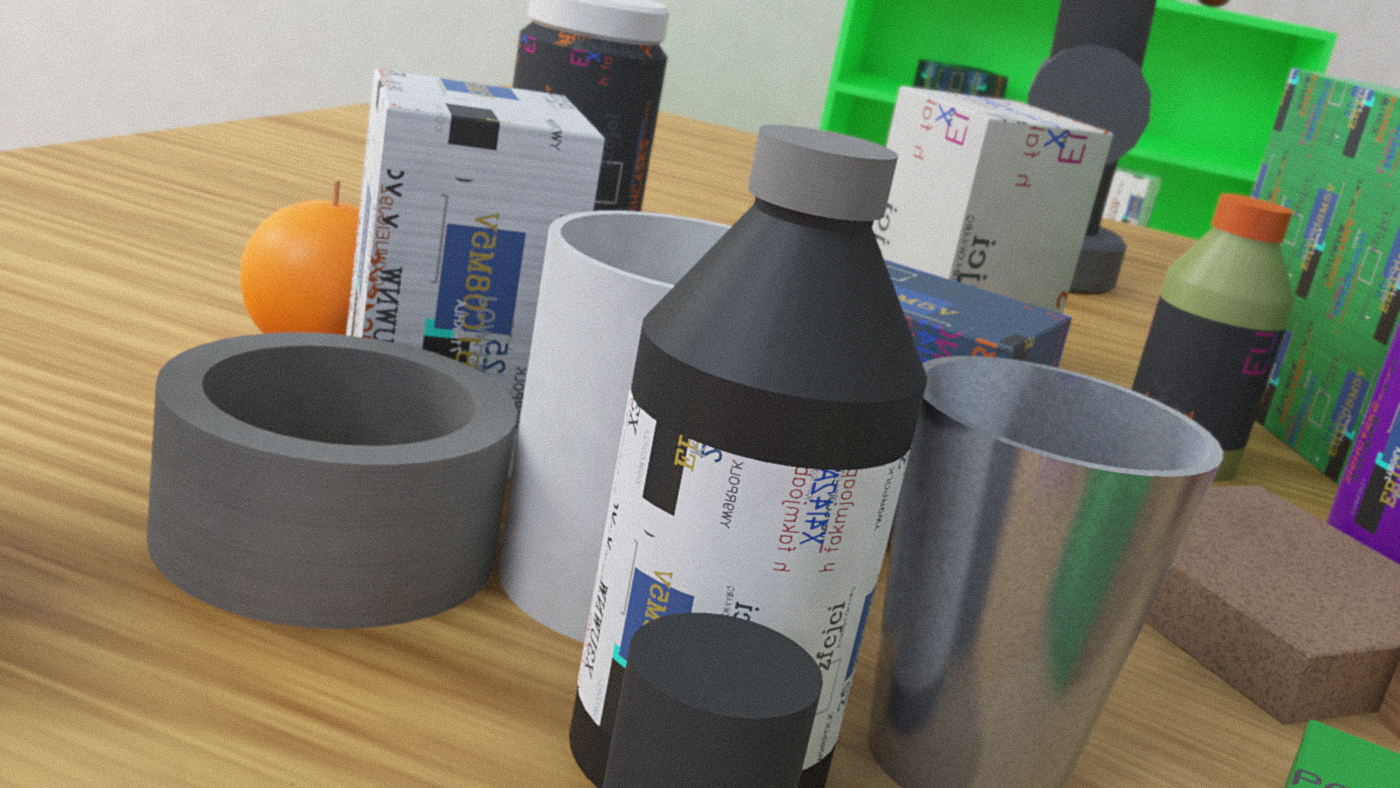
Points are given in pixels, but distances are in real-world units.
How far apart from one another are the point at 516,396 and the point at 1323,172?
439 millimetres

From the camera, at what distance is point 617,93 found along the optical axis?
0.569m

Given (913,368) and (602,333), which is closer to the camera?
(913,368)

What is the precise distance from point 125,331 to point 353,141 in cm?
43.3

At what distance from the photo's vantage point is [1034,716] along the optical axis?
330mm

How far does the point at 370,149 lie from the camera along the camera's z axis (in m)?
0.482

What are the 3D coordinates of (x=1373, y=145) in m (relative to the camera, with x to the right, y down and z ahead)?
(0.311, -0.115, 0.654)

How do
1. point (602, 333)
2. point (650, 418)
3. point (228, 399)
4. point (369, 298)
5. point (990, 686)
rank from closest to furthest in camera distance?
point (650, 418), point (990, 686), point (602, 333), point (228, 399), point (369, 298)

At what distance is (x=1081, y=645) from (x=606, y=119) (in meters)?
0.325

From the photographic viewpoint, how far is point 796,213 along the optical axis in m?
0.292

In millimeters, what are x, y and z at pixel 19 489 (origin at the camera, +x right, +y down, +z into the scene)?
(-199, 28, 415)

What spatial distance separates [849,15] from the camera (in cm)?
228.4

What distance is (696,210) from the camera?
951 millimetres

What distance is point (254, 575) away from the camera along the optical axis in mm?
368

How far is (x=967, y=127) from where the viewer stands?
0.653 metres

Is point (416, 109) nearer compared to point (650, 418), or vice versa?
point (650, 418)

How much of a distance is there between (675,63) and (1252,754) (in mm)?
2717
